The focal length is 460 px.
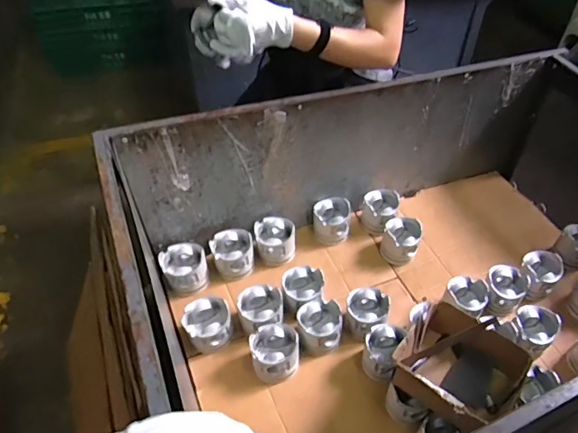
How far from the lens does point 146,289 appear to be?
649mm

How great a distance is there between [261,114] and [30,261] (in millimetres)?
987

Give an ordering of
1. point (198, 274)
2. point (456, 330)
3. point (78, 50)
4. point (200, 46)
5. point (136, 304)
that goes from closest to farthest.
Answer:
point (136, 304), point (456, 330), point (200, 46), point (198, 274), point (78, 50)

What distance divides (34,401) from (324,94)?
1.03 m

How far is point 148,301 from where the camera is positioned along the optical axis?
0.63 m

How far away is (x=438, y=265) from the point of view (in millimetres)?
1070

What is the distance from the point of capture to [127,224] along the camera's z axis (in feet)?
2.37

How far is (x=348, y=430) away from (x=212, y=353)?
325 millimetres

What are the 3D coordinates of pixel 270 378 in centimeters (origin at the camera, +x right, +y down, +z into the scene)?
(-3.2, 32.2, 88.9)

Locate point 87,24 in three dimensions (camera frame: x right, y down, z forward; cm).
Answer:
(-83.2, -80.4, 217.1)

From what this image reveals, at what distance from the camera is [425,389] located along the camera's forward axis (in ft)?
2.32

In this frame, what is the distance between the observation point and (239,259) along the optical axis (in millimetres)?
1039

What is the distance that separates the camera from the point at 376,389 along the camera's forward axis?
87.8 centimetres

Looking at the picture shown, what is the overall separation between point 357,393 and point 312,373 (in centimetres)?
9.9

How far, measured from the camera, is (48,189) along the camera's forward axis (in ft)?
5.60

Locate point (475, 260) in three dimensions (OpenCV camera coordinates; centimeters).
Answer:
(48.3, 11.5, 111.1)

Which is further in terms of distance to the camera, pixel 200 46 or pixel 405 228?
pixel 405 228

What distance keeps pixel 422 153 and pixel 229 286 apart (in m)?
0.59

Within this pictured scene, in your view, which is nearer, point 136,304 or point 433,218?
point 136,304

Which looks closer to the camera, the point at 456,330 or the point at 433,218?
the point at 456,330

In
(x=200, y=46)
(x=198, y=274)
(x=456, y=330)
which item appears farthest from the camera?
(x=198, y=274)

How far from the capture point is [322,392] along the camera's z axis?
873 mm

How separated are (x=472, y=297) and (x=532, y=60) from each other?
0.59 metres
